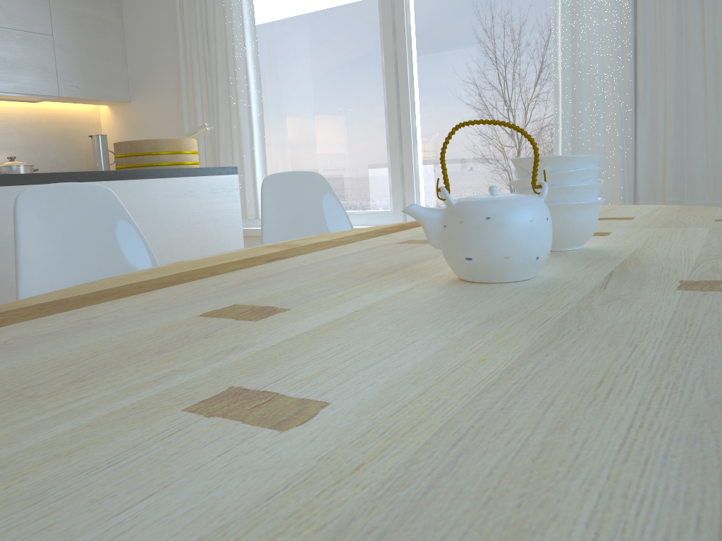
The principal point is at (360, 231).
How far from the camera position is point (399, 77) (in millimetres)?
3714

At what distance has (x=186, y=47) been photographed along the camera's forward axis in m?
4.42

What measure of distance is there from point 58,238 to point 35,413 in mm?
1154

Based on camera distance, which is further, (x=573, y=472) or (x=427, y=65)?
(x=427, y=65)

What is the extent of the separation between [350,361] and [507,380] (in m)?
0.13

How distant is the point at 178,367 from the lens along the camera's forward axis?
52 centimetres

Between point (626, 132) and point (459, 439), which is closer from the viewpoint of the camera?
point (459, 439)

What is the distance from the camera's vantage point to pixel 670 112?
9.31 ft

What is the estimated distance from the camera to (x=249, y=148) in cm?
424

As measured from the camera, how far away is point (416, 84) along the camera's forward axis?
12.1 feet

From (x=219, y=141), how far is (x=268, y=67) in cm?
60

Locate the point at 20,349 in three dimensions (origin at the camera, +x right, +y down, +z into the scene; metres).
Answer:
(-0.33, 0.12, 0.61)

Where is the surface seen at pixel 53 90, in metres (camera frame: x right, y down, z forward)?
(-2.14, -0.98, 4.34)

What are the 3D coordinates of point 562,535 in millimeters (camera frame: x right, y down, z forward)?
(81, 123, 252)

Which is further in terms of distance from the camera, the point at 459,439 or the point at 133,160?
the point at 133,160

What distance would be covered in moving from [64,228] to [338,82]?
272 cm

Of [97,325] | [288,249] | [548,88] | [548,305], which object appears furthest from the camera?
[548,88]

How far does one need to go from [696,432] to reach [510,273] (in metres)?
0.45

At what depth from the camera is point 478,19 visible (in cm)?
346

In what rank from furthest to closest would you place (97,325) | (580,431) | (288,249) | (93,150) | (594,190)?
(93,150) → (288,249) → (594,190) → (97,325) → (580,431)

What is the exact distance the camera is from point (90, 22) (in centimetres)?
459

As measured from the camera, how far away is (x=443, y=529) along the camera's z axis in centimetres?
26

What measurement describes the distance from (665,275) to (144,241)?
4.18ft
